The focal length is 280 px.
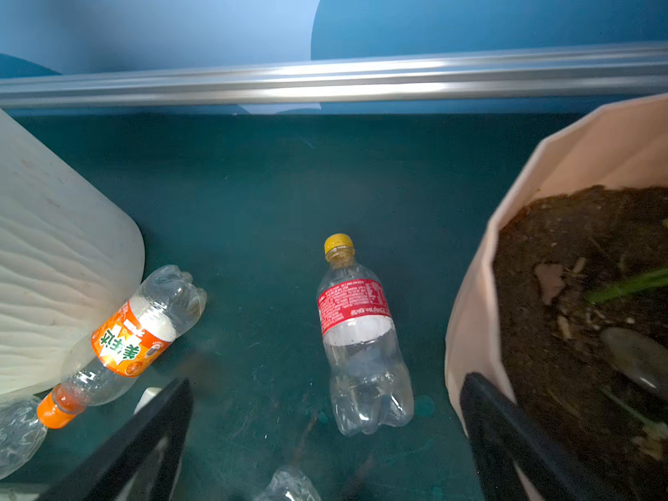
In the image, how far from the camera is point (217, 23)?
0.309 meters

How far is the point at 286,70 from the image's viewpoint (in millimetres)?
318

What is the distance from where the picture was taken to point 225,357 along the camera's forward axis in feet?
0.930

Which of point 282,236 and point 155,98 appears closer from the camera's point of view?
point 282,236

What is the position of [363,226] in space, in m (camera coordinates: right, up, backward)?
(0.033, 0.027, -0.322)

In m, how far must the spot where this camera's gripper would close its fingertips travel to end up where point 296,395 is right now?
0.187

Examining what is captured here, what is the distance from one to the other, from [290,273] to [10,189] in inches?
9.17

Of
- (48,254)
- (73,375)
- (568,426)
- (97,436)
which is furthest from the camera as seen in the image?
(97,436)

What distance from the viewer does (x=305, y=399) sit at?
0.861 feet

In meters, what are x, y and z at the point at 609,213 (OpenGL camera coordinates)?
(0.156, 0.020, -0.168)

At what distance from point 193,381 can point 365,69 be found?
35.2cm

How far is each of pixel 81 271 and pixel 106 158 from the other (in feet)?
0.873

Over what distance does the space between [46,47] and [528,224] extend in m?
0.615

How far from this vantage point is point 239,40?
325mm

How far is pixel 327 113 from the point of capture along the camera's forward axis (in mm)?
397

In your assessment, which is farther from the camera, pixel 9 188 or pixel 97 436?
pixel 97 436

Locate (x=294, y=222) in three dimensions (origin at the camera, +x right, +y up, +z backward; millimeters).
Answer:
(-48, 33, -335)

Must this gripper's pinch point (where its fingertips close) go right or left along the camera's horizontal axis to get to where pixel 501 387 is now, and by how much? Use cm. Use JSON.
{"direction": "right", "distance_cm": 5.7}

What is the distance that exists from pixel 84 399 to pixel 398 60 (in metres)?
0.432

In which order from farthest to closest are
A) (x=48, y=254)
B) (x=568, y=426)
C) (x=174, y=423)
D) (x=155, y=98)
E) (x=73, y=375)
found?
(x=155, y=98) > (x=73, y=375) > (x=48, y=254) > (x=568, y=426) > (x=174, y=423)

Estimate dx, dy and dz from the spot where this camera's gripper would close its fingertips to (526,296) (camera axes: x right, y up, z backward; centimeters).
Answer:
(11.0, 2.1, -6.3)

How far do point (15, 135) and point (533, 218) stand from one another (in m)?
0.377

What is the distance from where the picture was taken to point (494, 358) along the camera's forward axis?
9.4 cm

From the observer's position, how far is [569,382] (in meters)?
0.147

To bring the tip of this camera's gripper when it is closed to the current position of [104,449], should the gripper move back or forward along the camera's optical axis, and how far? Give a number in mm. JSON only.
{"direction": "back", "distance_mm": 32}

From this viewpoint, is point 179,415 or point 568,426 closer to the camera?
point 179,415

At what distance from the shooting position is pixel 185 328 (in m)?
0.275
